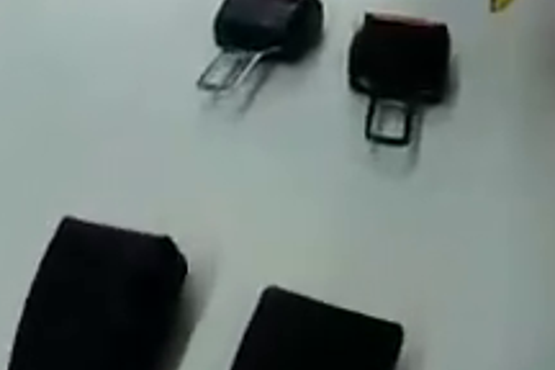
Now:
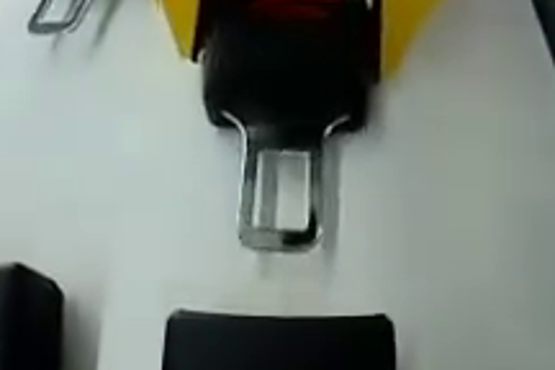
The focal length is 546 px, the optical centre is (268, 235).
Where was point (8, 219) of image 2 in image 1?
[156, 212]
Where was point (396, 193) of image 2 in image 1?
[440, 252]
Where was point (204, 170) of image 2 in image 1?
[306, 209]
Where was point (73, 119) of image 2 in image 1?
[218, 152]
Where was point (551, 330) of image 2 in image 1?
out of view
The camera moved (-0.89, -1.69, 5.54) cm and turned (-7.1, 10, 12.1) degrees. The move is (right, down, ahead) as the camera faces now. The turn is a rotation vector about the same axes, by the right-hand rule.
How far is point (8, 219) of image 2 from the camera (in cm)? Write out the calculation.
Match in image 1: (156, 212)
Lens distortion: too large to triangulate
Depth by eye: about 14.7 cm
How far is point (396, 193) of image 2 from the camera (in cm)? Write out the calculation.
Match in image 1: (440, 252)
Lens distortion: too large to triangulate
Depth by eye: about 14.9 cm
